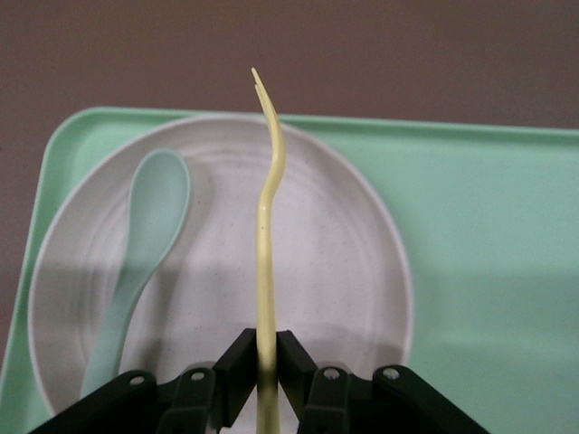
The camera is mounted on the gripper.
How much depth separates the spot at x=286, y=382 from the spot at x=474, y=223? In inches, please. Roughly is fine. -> Roughly 3 inches
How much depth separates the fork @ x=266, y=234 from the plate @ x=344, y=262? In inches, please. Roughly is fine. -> Roughly 1 inch
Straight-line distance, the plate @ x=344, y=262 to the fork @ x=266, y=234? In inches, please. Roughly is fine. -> Roughly 2 inches
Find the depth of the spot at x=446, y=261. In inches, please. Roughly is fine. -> Roughly 8 inches
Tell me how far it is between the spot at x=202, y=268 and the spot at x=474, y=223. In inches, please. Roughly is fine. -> Roughly 6 inches
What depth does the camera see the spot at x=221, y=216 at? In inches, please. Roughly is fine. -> Roughly 8 inches
